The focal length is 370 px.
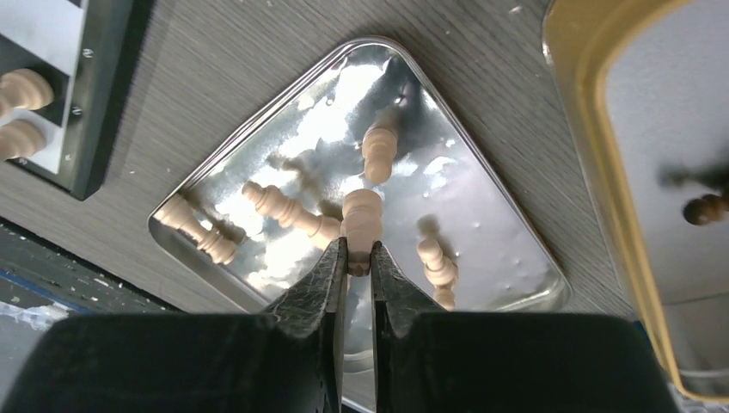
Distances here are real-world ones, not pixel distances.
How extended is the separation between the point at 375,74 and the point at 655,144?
121 millimetres

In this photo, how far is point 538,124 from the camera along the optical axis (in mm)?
157

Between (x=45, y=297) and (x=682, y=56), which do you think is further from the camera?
(x=45, y=297)

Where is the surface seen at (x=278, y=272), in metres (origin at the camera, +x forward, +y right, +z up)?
(0.238, -0.056, -0.041)

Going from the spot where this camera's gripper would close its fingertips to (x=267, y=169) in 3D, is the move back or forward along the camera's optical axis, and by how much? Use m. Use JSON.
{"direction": "forward", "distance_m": 0.039}

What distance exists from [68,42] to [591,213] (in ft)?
0.794

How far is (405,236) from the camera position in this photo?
0.668ft

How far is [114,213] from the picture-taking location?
0.752 feet

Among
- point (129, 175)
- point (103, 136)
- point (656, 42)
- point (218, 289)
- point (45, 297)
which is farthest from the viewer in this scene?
point (45, 297)

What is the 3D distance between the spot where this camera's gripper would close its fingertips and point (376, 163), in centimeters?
3.6

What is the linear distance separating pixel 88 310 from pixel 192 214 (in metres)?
0.183

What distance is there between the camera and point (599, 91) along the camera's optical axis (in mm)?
92

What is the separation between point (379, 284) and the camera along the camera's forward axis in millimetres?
98

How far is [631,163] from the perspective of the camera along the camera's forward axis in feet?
0.525

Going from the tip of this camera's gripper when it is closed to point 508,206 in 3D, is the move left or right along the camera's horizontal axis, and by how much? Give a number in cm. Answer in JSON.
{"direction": "right", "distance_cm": 7.3}

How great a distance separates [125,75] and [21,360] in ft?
1.290

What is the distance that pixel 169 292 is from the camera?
0.274 m

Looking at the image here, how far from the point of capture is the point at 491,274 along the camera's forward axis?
0.702 feet

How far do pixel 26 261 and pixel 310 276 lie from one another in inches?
11.59

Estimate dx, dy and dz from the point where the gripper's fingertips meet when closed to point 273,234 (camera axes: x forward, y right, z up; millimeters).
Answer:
(68, -51, 1)

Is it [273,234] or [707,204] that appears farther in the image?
[273,234]

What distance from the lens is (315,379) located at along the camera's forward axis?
0.062m

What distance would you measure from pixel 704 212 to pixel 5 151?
29.9 cm

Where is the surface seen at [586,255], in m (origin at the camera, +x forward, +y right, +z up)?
(0.198, 0.118, -0.026)

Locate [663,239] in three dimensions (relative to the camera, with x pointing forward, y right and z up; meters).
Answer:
(0.181, 0.146, -0.016)

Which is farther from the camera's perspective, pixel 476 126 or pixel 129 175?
pixel 129 175

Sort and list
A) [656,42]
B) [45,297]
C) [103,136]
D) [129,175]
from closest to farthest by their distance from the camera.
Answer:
[656,42]
[103,136]
[129,175]
[45,297]
